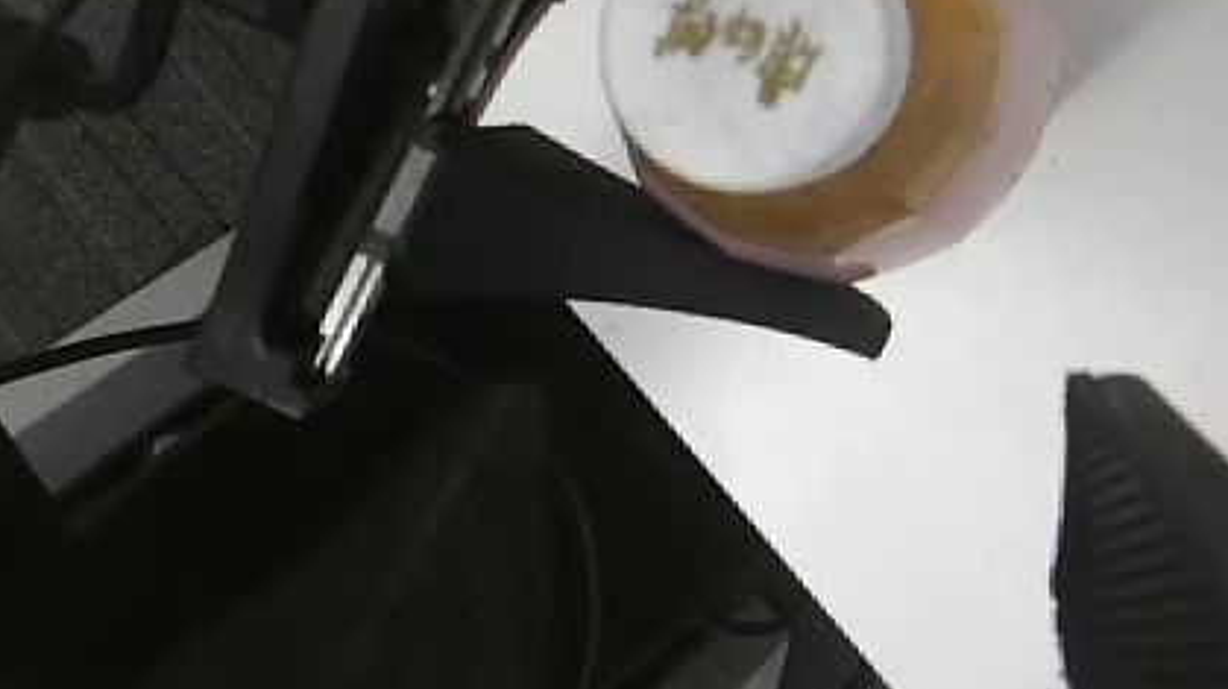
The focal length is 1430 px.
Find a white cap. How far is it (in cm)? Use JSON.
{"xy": [757, 21], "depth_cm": 14.0}
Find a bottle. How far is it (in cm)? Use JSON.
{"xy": [833, 45], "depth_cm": 13.9}
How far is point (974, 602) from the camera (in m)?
0.370
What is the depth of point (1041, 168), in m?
0.359
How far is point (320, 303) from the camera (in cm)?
21.4
